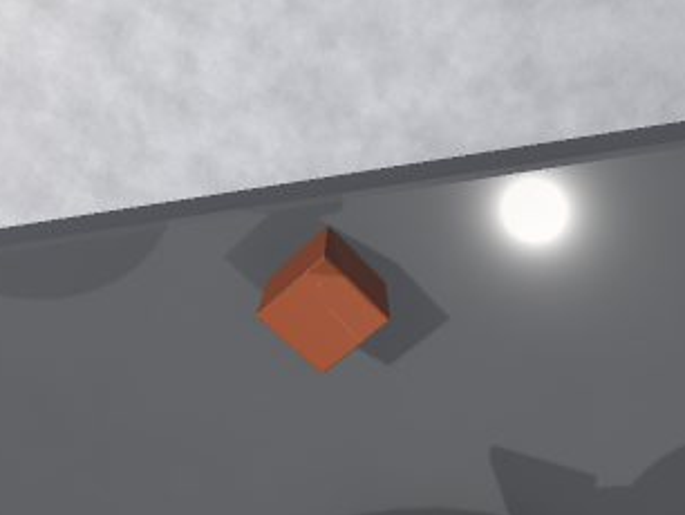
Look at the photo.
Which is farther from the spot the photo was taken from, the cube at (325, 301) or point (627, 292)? That's point (627, 292).
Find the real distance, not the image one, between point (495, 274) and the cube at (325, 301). About 6.6 cm.
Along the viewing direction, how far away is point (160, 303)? 20.6 cm from the camera.
